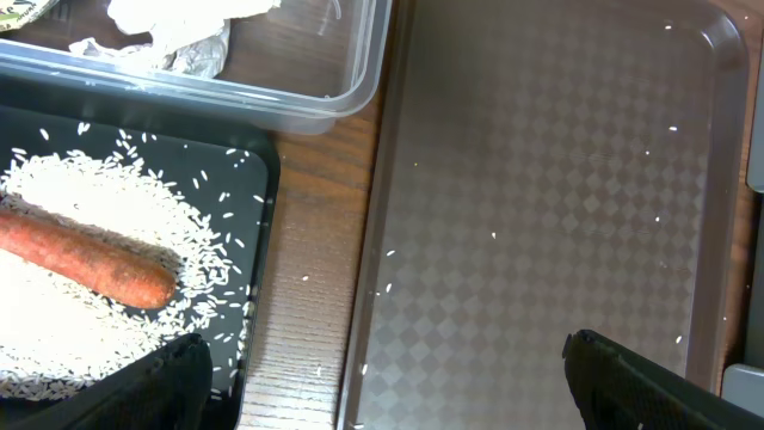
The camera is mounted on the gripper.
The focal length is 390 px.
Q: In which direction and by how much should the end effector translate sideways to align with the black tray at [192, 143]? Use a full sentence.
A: To line the gripper up with the black tray at [192, 143], it needs to move 122 mm to the left.
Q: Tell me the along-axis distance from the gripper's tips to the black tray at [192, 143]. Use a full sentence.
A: To be level with the black tray at [192, 143], the gripper must still advance 169 mm.
